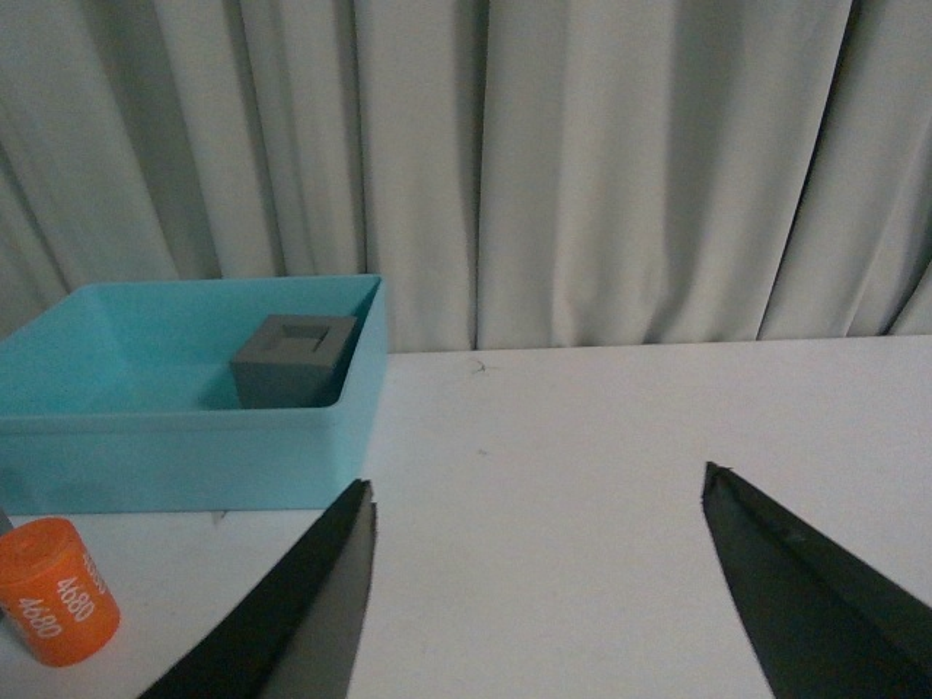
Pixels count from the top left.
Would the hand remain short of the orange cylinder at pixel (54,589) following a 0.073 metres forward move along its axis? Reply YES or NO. YES.
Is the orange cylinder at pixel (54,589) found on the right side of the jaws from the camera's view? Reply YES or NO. NO.
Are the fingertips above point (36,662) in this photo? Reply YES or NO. YES.
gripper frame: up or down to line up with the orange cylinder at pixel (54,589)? Down.
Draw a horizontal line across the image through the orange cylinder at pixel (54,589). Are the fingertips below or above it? Above.
